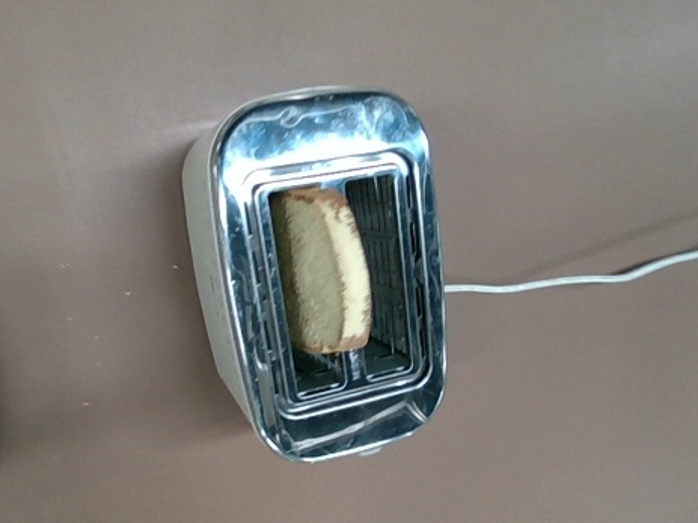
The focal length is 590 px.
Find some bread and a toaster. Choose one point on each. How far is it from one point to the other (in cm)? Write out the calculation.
Bread: at (321, 272), depth ≈ 35.6 cm
Toaster: at (317, 128), depth ≈ 36.1 cm
Difference across the image ≈ 9.0 cm
Depth difference = 36.1 − 35.6 = 0.5 cm
Distance = √(difference across the image² + depth difference²) = √(9.0² + 0.5²) = 9.0 cm
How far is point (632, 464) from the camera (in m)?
0.766
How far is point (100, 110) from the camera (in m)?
0.485
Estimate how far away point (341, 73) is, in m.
0.535
